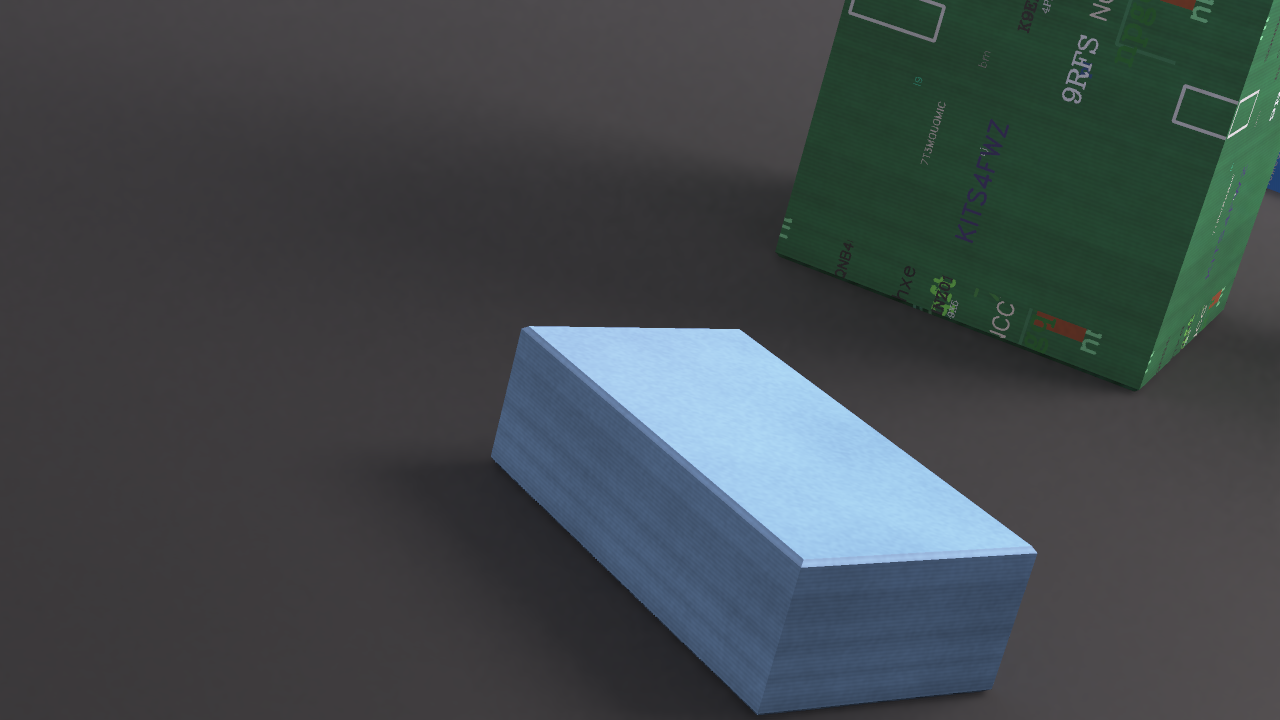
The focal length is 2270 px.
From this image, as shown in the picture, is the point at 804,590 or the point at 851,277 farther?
the point at 851,277

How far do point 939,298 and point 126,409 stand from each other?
161 mm

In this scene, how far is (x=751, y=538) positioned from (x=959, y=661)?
3.1cm

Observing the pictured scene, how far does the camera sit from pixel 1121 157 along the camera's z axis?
0.368 m

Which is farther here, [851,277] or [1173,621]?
[851,277]

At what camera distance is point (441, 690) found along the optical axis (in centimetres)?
23.0

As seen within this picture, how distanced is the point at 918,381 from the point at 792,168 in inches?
4.43

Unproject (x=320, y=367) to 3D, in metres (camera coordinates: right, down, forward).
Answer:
(-0.042, 0.001, 0.301)

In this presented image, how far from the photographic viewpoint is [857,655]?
0.803ft

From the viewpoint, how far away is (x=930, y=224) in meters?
0.385

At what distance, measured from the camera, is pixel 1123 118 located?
367mm

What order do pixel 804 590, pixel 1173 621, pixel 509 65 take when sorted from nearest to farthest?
pixel 804 590 → pixel 1173 621 → pixel 509 65

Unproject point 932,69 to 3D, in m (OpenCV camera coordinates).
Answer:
(0.049, -0.049, 0.379)

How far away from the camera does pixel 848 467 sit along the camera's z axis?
262 mm

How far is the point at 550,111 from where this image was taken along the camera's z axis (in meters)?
0.454

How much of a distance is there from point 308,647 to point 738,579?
1.82 inches

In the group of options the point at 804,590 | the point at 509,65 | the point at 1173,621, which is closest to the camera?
the point at 804,590

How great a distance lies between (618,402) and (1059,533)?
0.078 m

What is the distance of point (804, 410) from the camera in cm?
27.6

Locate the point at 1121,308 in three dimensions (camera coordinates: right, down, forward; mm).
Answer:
(79, -8, 374)

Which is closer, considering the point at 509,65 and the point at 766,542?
the point at 766,542

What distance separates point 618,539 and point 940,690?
40 millimetres

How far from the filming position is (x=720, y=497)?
246 mm
